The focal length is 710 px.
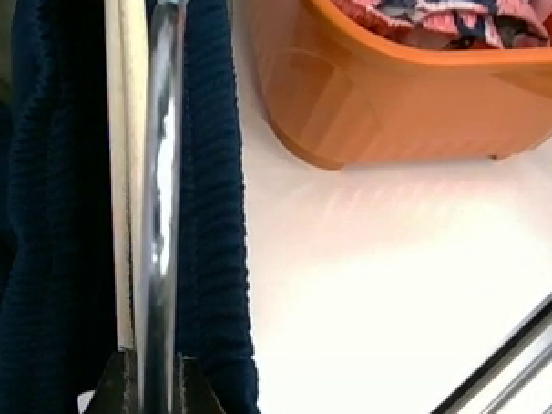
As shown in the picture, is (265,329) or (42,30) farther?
(265,329)

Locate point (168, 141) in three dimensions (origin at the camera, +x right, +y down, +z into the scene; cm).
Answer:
(-2.0, -1.2, 13.0)

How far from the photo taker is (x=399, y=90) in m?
0.435

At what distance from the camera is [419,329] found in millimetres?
524

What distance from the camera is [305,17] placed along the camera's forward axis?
0.425 meters

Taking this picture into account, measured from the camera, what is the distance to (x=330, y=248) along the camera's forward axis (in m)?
0.533

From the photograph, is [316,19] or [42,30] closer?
[42,30]

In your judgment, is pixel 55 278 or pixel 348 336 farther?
pixel 348 336

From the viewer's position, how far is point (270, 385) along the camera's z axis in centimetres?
47.9

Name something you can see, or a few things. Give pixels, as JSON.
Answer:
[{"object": "white hanger", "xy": [119, 104]}]

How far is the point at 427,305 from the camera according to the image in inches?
20.99

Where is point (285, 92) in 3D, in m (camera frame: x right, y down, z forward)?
(0.005, -0.077, 0.499)

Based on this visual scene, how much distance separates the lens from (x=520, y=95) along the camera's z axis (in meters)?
0.473

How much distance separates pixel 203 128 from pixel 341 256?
0.361m

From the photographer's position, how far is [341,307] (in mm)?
516

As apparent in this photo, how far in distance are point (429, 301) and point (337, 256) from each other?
2.91 inches

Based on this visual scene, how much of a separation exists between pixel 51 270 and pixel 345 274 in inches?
13.17

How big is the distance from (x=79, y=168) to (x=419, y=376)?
0.357 meters
